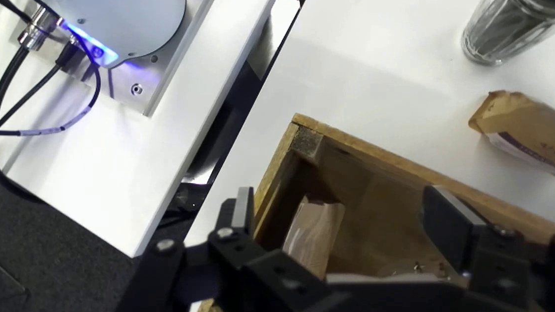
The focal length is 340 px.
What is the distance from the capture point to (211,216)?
445 millimetres

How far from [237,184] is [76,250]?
1.17 m

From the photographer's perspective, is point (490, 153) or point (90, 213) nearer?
point (490, 153)

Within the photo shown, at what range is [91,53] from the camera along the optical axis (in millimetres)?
450

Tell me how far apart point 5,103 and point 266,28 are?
39.0 centimetres

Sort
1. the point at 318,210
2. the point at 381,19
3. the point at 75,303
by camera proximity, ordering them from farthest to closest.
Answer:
the point at 75,303 > the point at 381,19 > the point at 318,210

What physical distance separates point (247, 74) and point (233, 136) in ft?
0.30

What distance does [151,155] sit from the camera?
45.2 centimetres

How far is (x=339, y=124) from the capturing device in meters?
0.43

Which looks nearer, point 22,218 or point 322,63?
point 322,63

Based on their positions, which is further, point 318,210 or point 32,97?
point 32,97

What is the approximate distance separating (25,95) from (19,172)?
0.12m

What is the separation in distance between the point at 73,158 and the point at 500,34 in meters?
0.53

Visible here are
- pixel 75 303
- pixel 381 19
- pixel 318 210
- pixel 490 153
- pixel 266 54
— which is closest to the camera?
pixel 318 210

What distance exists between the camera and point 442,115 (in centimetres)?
41.4

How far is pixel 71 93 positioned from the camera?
47.9 cm

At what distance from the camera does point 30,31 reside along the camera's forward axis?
0.42 meters

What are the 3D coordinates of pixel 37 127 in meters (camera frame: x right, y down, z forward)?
(-0.346, -0.042, 0.484)

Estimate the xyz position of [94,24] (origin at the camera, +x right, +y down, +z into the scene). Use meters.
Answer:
(-0.199, -0.144, 0.368)

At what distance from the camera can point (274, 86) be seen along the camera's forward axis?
451mm

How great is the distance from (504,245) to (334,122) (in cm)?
33.4

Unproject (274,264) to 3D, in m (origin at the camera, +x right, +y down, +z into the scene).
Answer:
(-0.001, 0.030, 0.095)

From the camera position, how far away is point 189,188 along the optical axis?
53.2 centimetres
